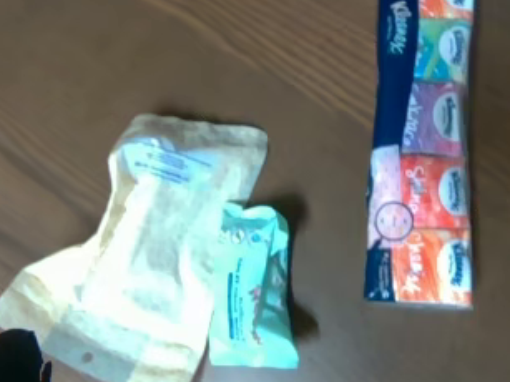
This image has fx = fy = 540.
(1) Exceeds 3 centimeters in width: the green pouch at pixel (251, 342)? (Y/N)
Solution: Y
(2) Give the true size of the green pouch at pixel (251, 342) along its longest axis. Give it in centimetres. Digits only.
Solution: 11.8
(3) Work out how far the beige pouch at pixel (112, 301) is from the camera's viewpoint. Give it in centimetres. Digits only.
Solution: 41.8
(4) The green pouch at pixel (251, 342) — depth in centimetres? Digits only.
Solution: 39.1
